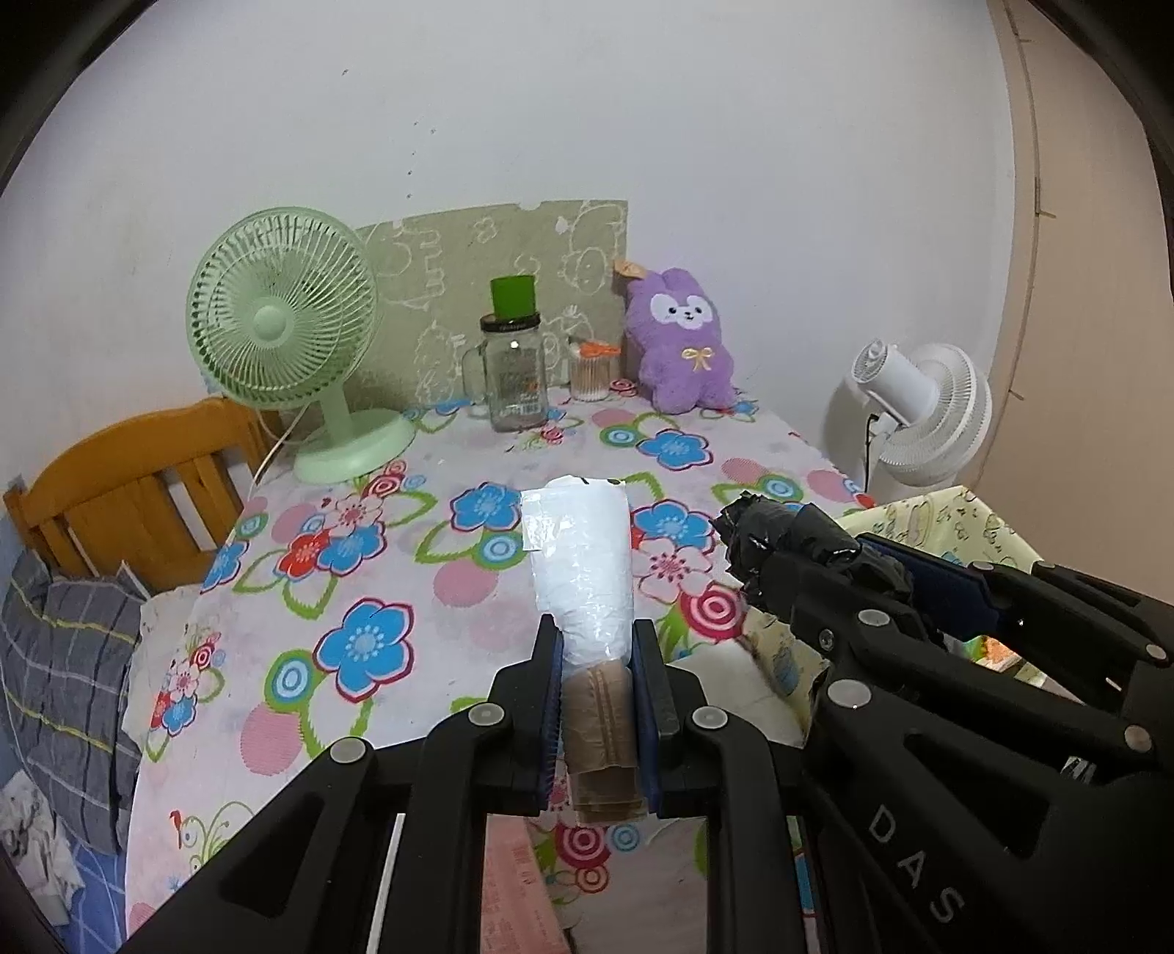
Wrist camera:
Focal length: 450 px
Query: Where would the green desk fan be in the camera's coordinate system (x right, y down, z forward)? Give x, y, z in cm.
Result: (-28.6, -20.1, 31.1)
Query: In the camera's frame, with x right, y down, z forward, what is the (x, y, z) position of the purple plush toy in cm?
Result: (12.4, -19.2, 55.8)
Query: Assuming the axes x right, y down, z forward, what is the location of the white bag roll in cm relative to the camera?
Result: (-0.4, 0.3, 12.0)
